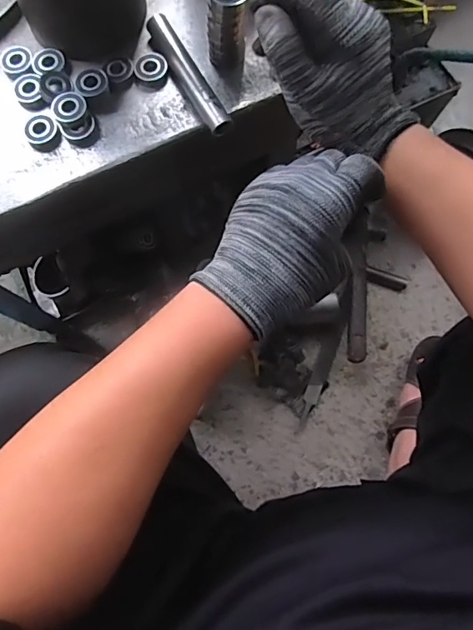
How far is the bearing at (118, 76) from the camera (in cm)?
49.6
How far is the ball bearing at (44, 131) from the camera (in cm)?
47.7
